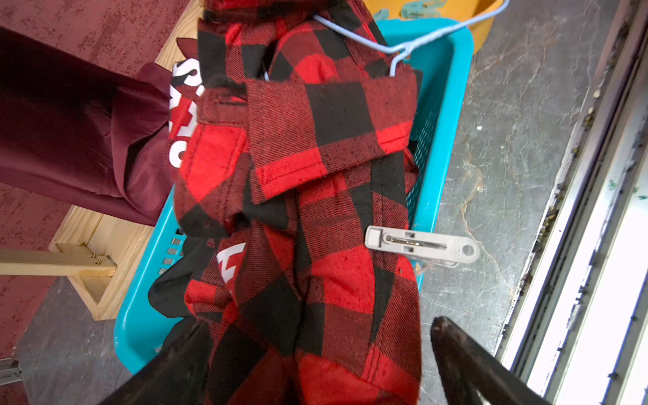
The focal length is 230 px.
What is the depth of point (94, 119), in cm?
25.1
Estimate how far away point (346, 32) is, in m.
0.210
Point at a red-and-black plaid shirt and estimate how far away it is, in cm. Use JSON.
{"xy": [298, 169], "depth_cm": 12.7}
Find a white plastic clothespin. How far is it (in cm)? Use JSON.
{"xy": [426, 246], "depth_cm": 12.2}
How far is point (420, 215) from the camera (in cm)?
15.1
